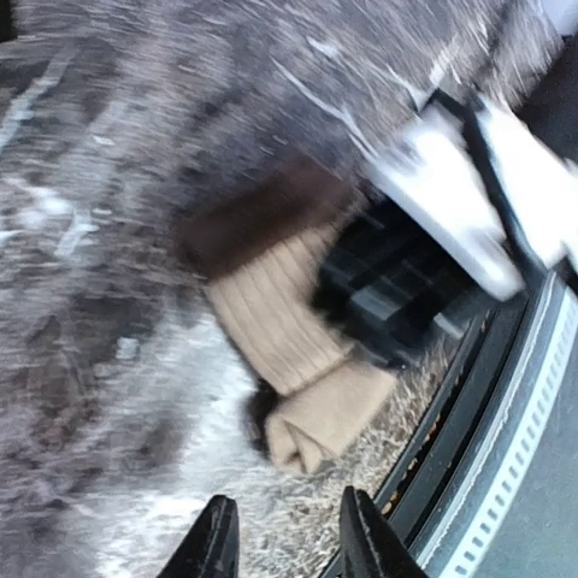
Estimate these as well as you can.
Within 50 millimeters, is the end effector aimed at the bare marble?
[A] No
[B] Yes
-> A
How far ahead of the fingertips, along the gripper's axis, is the bare marble?
[A] 45 millimeters
[B] 23 millimeters
-> A
